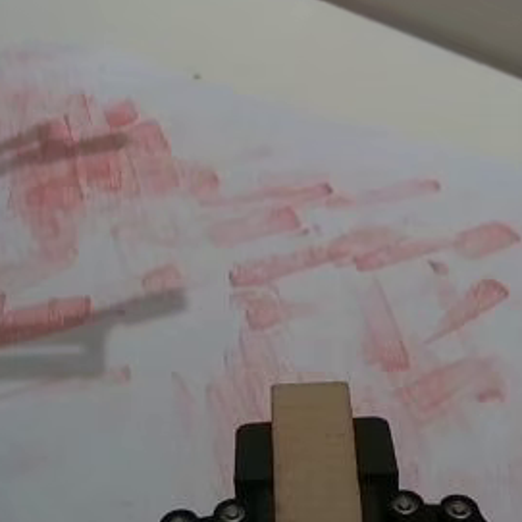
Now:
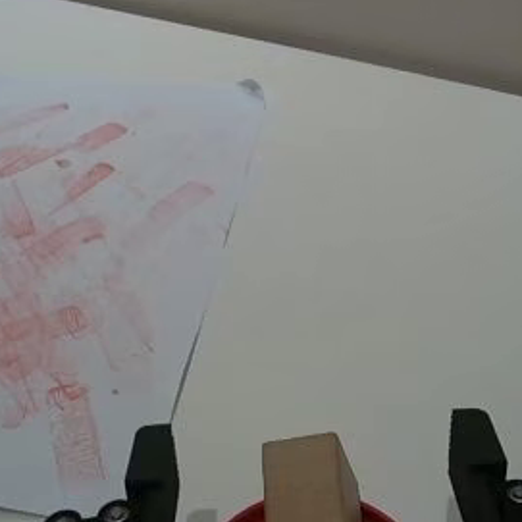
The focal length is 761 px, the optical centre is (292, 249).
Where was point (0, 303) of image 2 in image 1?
hidden
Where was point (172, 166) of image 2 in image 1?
out of view
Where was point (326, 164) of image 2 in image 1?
out of view
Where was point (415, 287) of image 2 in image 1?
out of view
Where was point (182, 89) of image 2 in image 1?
out of view
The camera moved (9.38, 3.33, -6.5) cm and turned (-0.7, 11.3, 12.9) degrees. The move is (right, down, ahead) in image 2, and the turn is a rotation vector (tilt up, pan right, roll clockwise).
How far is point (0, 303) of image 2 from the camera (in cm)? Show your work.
In image 1: hidden, so can't triangulate
Depth by eye: about 26.3 cm
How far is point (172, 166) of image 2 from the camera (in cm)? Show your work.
In image 1: out of view, so can't triangulate
Depth by eye: about 31.0 cm
